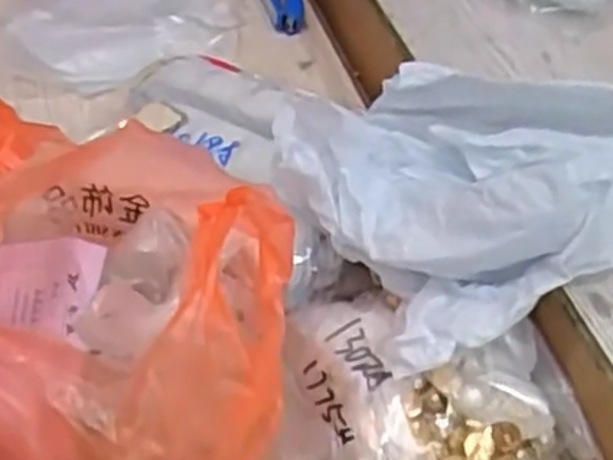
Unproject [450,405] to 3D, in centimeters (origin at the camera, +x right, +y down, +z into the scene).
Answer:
(9.7, 12.0, 60.4)

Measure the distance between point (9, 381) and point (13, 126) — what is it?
14.9cm

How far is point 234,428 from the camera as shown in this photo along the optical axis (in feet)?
1.592

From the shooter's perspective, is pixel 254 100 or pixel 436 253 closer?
pixel 436 253

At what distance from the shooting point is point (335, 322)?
2.143 ft

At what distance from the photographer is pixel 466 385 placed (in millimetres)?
607

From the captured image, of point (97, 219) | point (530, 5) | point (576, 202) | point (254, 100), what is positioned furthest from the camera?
point (530, 5)

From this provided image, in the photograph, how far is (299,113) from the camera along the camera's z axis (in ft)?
2.179

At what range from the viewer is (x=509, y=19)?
880 millimetres

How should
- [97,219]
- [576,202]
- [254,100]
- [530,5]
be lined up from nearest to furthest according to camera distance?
[576,202] → [97,219] → [254,100] → [530,5]

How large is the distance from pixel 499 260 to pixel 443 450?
5.26 inches

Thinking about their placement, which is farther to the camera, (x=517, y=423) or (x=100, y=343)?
(x=517, y=423)

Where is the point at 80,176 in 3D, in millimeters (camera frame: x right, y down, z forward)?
(-165, -39, 620)

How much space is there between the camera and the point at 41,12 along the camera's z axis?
1.004m

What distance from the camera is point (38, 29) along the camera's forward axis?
991 millimetres

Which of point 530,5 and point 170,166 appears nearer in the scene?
point 170,166

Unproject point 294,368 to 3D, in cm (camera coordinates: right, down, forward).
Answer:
(-0.9, 10.5, 65.7)

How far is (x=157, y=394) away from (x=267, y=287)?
0.093 meters

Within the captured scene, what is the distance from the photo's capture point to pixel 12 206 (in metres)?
0.624

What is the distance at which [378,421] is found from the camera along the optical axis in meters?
0.597

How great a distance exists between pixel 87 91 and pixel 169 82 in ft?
0.507

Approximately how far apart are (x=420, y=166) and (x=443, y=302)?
0.379 ft

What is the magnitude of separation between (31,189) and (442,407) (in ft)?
1.087
